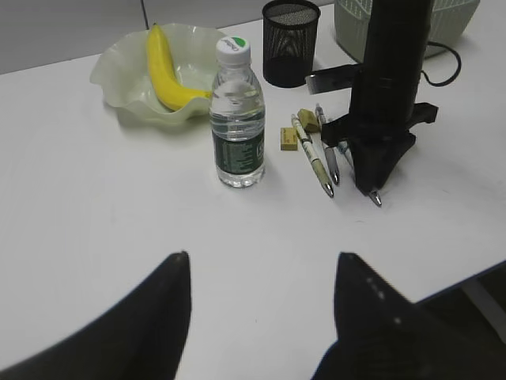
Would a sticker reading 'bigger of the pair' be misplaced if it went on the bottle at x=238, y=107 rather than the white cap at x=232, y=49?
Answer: no
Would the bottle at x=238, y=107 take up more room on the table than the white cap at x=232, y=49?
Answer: yes
